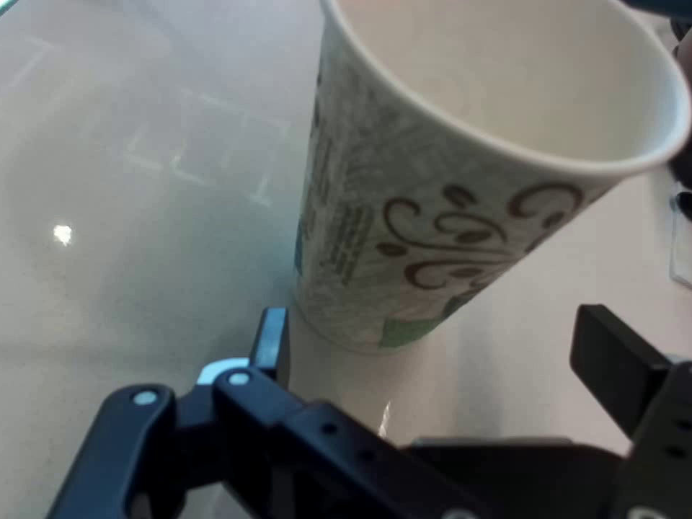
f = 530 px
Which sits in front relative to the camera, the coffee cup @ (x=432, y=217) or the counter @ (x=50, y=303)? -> coffee cup
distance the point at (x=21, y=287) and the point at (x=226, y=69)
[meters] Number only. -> 0.144
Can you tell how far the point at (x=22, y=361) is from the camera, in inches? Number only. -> 6.4
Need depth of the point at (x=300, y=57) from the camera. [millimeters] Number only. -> 281
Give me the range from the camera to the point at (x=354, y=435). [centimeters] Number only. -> 8.9
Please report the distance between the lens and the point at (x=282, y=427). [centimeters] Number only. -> 9.1
